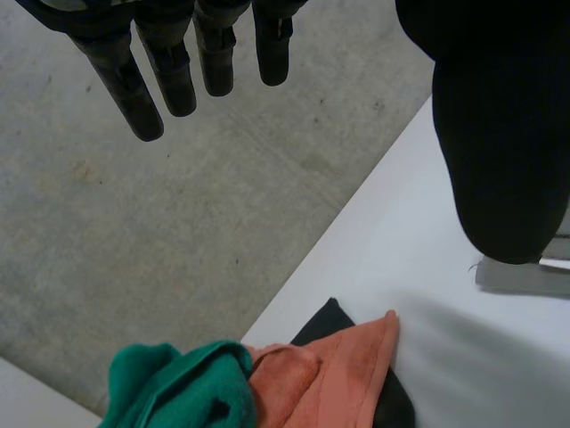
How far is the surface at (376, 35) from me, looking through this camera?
about 70.5 cm

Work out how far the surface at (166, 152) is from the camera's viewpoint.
about 62.5 cm

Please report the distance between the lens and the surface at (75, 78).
about 58.8 cm

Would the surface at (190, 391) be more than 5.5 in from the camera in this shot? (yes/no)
yes

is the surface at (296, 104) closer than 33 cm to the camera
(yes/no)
no

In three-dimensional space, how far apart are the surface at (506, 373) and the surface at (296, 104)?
about 56.9 cm

